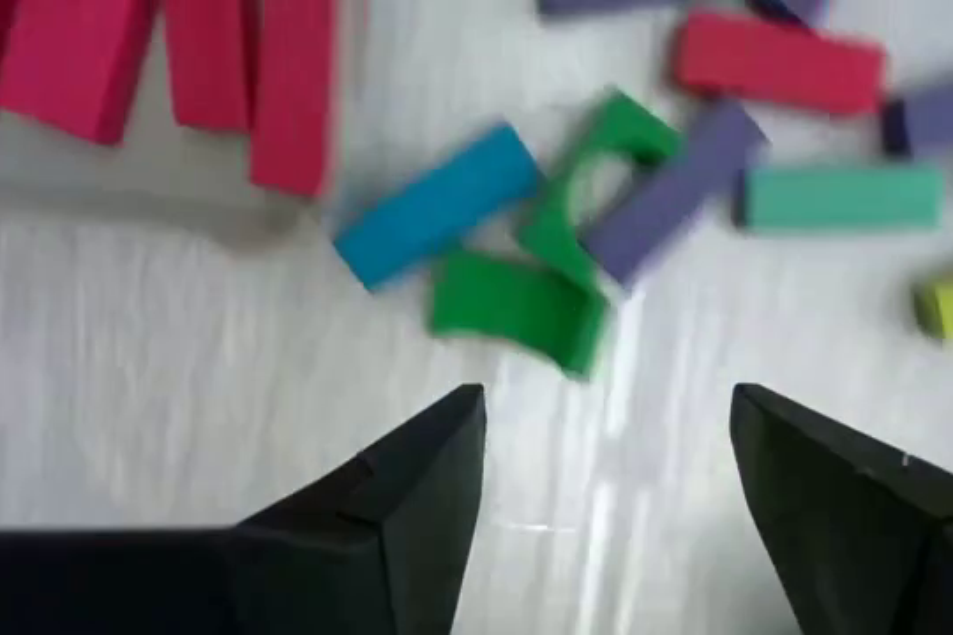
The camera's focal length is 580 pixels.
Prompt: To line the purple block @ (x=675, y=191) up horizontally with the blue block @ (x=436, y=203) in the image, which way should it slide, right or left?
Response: left

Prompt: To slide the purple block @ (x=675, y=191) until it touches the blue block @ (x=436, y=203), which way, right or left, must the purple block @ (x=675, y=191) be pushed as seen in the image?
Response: left

